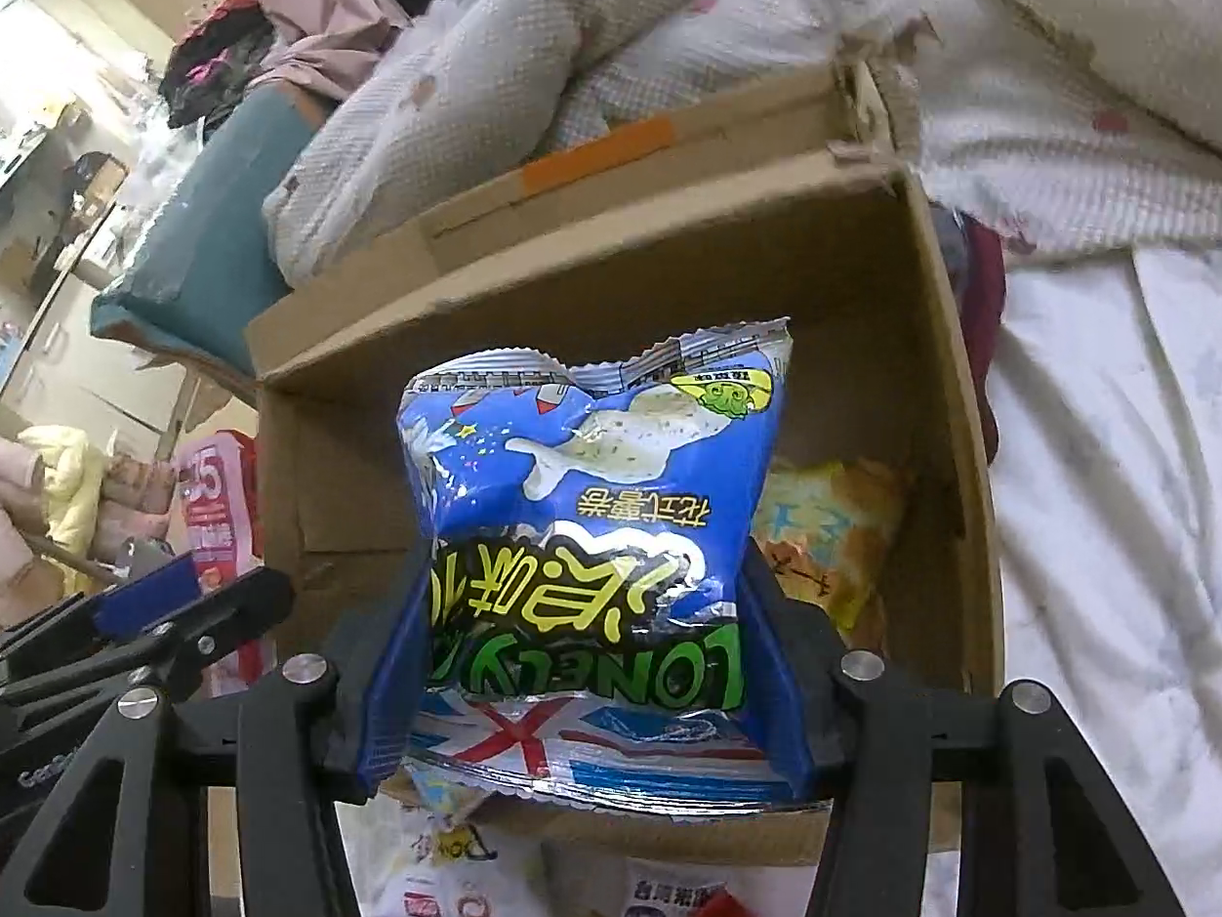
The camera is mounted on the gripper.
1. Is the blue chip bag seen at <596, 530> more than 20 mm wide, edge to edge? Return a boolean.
True
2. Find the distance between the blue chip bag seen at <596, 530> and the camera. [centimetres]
10.1
